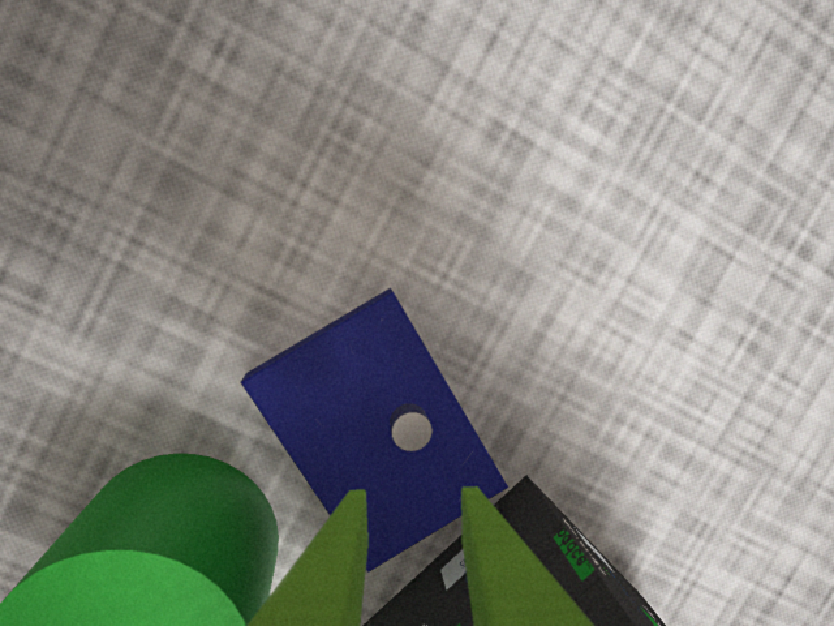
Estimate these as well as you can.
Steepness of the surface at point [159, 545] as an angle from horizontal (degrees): 90
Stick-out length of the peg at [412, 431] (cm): 0.8
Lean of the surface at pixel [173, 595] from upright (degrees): 90
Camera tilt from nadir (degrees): 11
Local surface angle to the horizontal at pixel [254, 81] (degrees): 0
